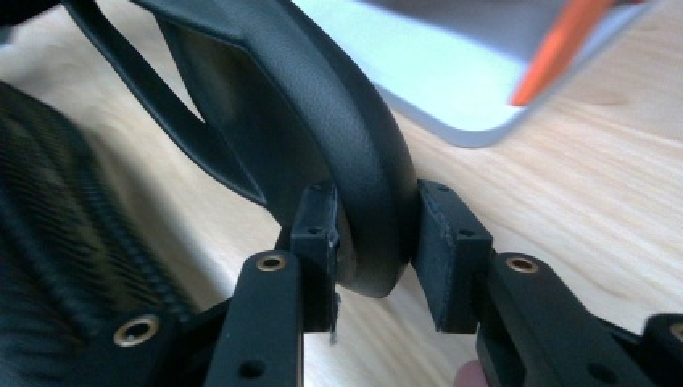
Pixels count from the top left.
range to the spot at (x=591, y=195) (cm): 15
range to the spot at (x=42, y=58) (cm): 33
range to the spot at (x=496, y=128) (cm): 17
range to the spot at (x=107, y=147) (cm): 24
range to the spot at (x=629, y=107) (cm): 17
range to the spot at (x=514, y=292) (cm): 6
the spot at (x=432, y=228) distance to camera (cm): 9
